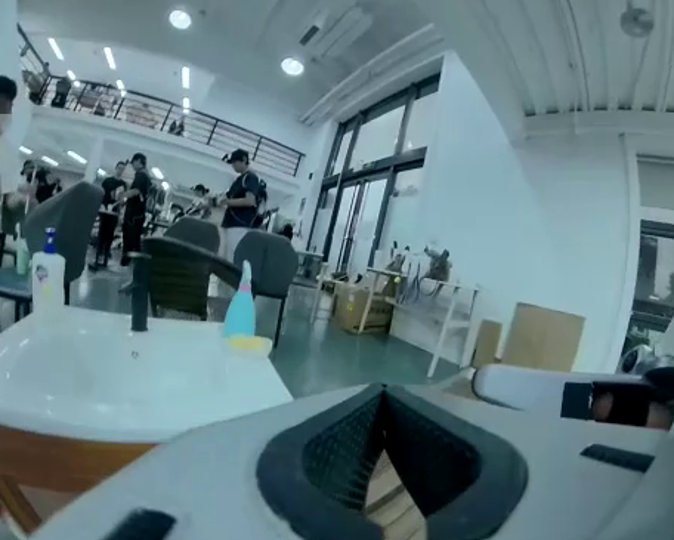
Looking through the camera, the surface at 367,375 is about 1.46 meters away.
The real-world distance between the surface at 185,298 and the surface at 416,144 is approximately 3.88 meters.
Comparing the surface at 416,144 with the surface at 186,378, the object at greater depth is the surface at 416,144.
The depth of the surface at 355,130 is 4.87 meters.
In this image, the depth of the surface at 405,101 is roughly 3.64 meters.
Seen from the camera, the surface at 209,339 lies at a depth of 0.53 meters.
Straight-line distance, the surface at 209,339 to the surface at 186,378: 0.17 meters.
